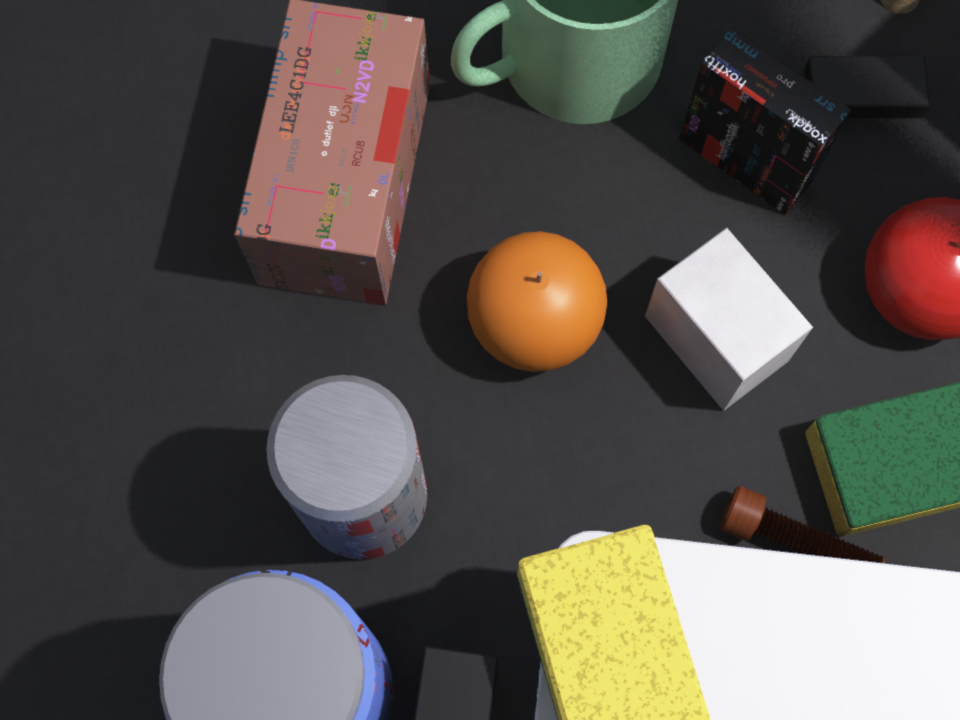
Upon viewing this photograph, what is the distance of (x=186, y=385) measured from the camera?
0.77 meters

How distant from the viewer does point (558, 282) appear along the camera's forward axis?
28.06 inches

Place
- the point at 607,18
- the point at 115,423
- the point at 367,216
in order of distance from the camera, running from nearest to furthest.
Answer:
1. the point at 367,216
2. the point at 115,423
3. the point at 607,18

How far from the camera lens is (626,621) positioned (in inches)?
23.48

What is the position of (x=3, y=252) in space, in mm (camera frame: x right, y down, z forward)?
(-260, -59, 789)

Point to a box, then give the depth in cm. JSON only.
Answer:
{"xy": [335, 152], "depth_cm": 72.0}

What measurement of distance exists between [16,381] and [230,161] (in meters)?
0.17

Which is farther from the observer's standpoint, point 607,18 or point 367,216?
point 607,18

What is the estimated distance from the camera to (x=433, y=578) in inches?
29.05

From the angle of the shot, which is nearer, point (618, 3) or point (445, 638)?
point (445, 638)

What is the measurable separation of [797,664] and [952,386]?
0.612ft

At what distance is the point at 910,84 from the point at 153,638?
19.73 inches

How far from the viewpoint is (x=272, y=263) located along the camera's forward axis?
2.435 feet

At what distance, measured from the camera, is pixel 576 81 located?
76.0 cm

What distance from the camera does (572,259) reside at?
0.72 m

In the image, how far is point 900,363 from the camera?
2.519ft

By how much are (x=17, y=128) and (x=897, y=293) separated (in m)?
0.48

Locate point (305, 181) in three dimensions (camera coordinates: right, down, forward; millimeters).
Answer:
(-86, -88, 716)
